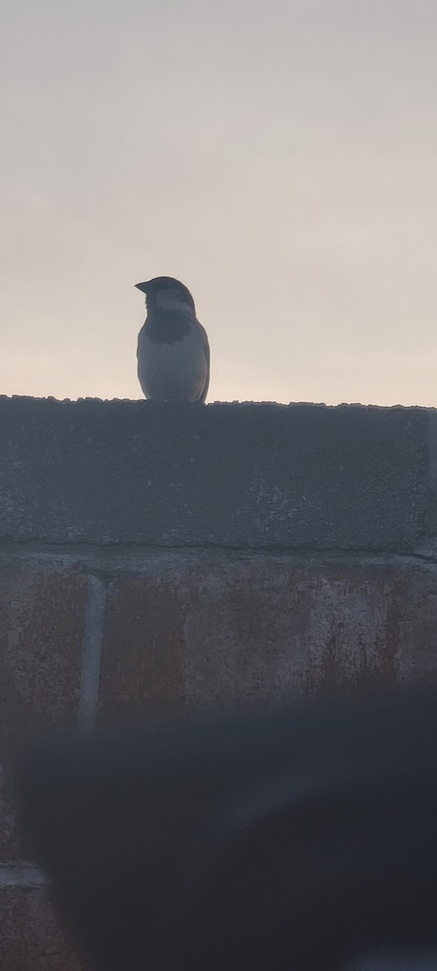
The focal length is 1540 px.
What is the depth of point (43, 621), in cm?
80.3
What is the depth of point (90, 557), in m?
0.81
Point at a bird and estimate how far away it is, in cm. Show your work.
Position in the image: (171, 345)
Opposite edges: (163, 277), (180, 401)
Size in the image = √((180 - 163)² + (401 - 277)²) = 125 px
Physical size ≈ 10.0 cm
Distance = focal length × physical size / size in the image = 1540 × 10.0 / 125 = 123.2 cm
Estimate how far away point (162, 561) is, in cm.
80.6
